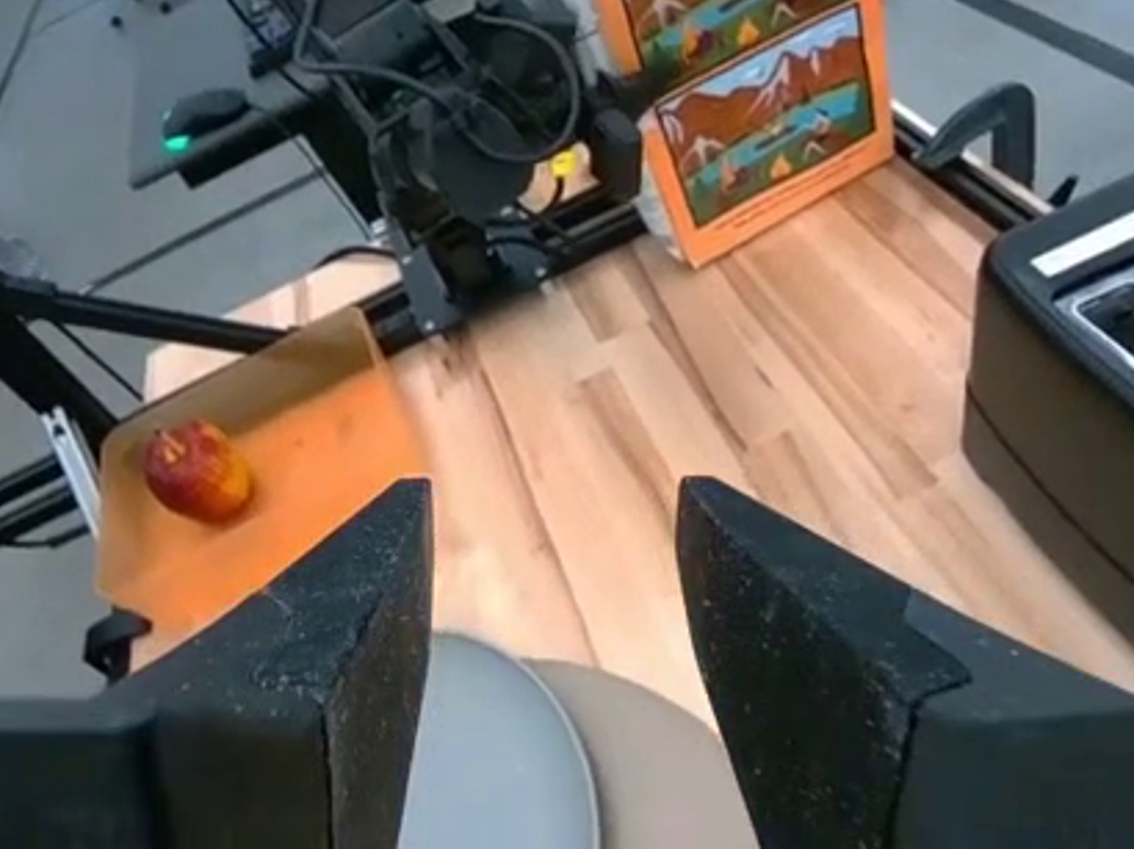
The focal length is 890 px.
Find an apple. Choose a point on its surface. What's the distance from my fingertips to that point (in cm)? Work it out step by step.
Where the fingertips would meet: pixel (565, 509), depth ≈ 10.9 cm
Apple: pixel (194, 465), depth ≈ 69.6 cm
Ahead = object depth − fingertip depth = 69.6 − 10.9 = 58.7 cm
Right of the fingertips ≈ -23.2 cm
Down from the fingertips ≈ 6.6 cm
Distance = √(ahead² + right² + down²) = √(58.7² + (-23.2)² + 6.6²) = 63.5 cm
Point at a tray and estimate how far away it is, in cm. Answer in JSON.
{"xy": [305, 405], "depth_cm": 80.3}
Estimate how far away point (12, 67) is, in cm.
504.5
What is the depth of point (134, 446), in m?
0.770
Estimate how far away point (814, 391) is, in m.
0.618
